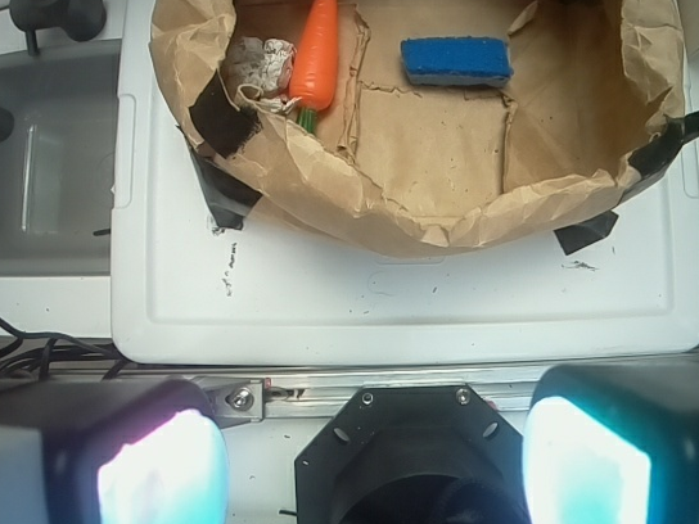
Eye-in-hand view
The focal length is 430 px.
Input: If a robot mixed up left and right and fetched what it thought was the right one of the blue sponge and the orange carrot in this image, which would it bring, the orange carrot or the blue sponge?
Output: the orange carrot
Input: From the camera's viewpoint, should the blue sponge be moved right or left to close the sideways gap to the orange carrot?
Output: left
